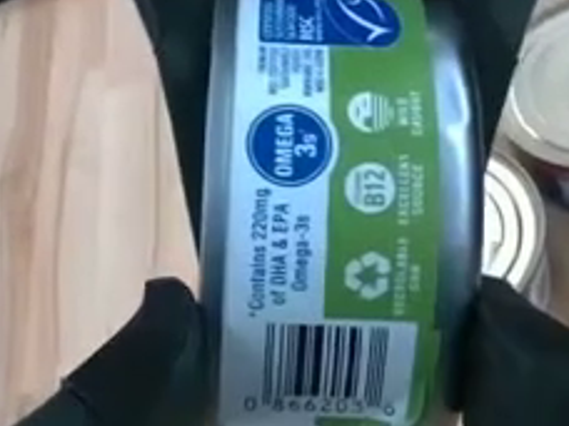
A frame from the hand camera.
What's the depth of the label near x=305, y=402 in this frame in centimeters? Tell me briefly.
Maybe 10.3 cm.
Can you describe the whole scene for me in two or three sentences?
A metal can turned on its side, with a green and white label, sits between dark gripper fingers in the middle of the view. A light wooden surface with visible grain is on the left. Other round metal can tops can be seen on the right.
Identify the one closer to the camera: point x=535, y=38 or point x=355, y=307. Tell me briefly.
Closer: point x=355, y=307
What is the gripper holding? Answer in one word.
Can
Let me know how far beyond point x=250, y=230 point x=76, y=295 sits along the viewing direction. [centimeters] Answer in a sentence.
That's about 31.8 cm.
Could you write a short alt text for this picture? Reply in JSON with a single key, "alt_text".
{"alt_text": "Close-up of a metal can with a green and white label between dark gripper fingers, above a light wooden surface"}
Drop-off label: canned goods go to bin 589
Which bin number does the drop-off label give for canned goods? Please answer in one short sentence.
Canned goods go to bin 589.
